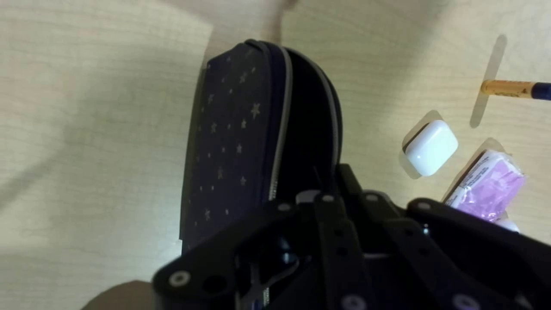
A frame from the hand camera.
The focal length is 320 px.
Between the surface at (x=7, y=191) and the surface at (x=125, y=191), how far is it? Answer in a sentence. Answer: As the crow flies, the surface at (x=125, y=191) to the surface at (x=7, y=191) is 79 millimeters.
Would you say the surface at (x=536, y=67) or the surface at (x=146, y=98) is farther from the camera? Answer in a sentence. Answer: Of the pair the surface at (x=536, y=67) and the surface at (x=146, y=98), the one farther out is the surface at (x=536, y=67).
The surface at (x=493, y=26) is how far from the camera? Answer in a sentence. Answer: From the viewpoint of this photo, the surface at (x=493, y=26) is 323 millimeters away.
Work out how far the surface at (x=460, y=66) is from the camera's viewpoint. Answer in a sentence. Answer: The camera sees the surface at (x=460, y=66) at a depth of 324 millimeters.
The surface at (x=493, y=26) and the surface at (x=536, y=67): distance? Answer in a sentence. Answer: The surface at (x=493, y=26) and the surface at (x=536, y=67) are 83 millimeters apart.
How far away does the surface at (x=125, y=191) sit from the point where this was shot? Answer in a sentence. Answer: The surface at (x=125, y=191) has a depth from the camera of 257 millimeters.
